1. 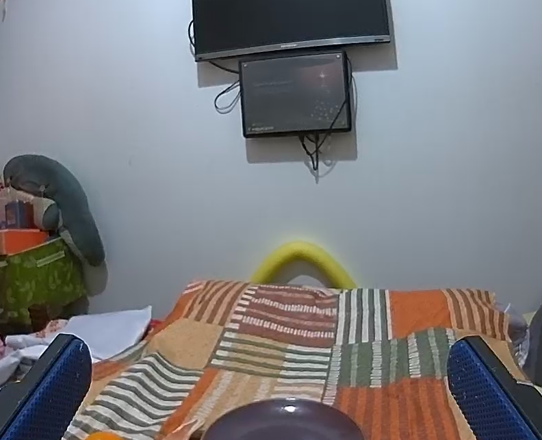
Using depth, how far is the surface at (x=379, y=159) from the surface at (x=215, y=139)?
They're about 2.0 ft apart.
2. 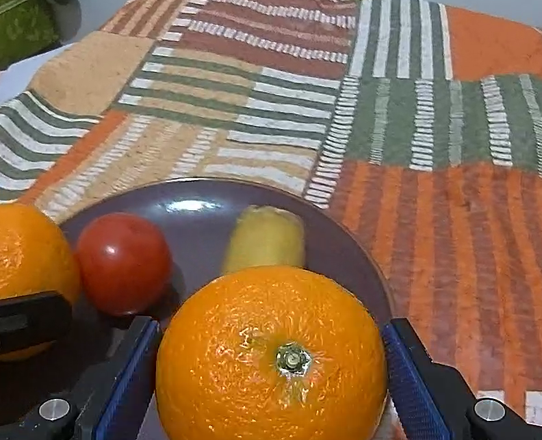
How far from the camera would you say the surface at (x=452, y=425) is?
Depth: 0.2 ft.
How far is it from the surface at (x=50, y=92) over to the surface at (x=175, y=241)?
It comes to 0.8 ft.
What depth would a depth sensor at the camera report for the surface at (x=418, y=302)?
Its depth is about 0.7 ft.
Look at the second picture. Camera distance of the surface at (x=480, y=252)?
The depth is 0.7 ft.
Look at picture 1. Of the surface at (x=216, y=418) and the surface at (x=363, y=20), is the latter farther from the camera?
Yes.
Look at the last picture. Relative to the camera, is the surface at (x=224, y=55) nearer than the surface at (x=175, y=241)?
No.
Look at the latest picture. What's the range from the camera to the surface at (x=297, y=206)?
Roughly 0.8 ft.
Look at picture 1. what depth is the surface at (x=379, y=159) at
It's roughly 4.9 ft from the lens.
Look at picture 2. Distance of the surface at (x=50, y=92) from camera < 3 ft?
Yes.
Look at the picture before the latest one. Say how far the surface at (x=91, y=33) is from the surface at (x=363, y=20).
I'd say 3.9 ft.
